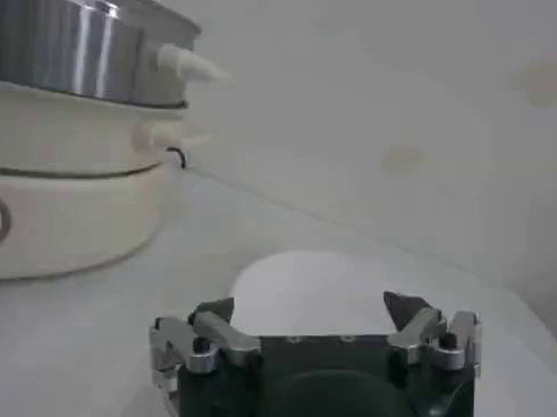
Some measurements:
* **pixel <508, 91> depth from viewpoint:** 21 in.
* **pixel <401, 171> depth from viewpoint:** 24 in.
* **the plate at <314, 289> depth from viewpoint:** 15 in.
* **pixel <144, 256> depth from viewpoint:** 15 in.
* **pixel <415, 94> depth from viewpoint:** 22 in.
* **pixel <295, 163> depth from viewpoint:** 25 in.
